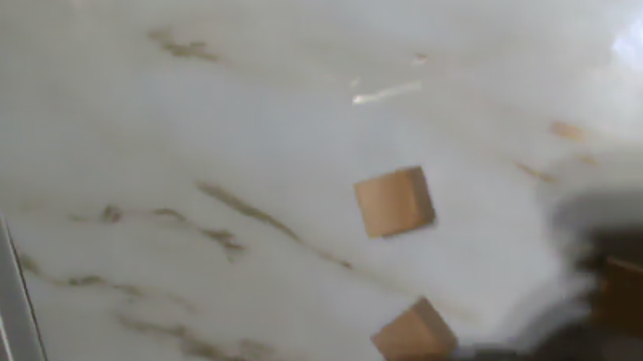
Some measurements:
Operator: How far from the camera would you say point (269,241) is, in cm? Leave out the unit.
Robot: 28.2
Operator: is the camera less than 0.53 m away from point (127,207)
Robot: Yes.
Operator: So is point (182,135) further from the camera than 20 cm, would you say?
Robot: Yes.
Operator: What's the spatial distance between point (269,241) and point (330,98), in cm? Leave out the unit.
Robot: 6.0
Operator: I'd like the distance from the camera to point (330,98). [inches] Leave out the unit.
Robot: 10.5
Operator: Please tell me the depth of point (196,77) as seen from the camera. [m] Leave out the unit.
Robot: 0.290
